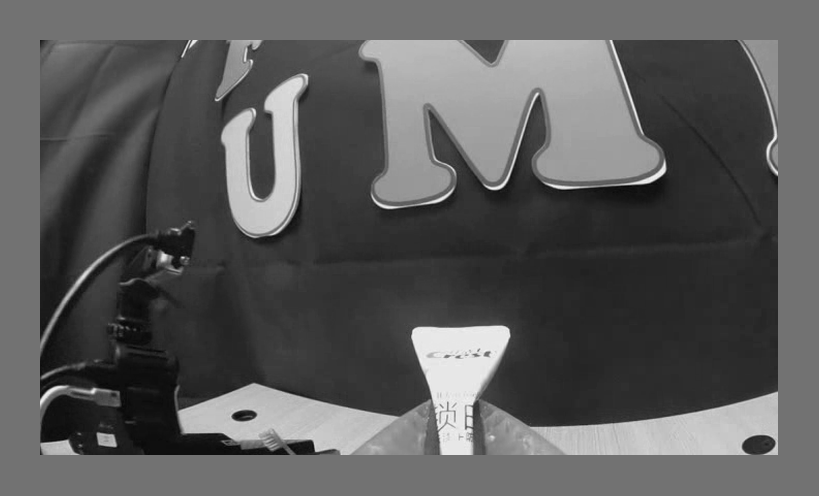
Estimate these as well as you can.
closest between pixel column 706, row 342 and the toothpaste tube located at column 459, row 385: the toothpaste tube located at column 459, row 385
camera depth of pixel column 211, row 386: 68.2 cm
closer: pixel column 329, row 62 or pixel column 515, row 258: pixel column 515, row 258
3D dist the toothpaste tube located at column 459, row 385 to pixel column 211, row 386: 84.2 cm
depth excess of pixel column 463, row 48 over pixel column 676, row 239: 7.9 cm
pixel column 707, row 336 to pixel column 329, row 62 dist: 70.9 cm
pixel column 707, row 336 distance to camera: 26.1 cm
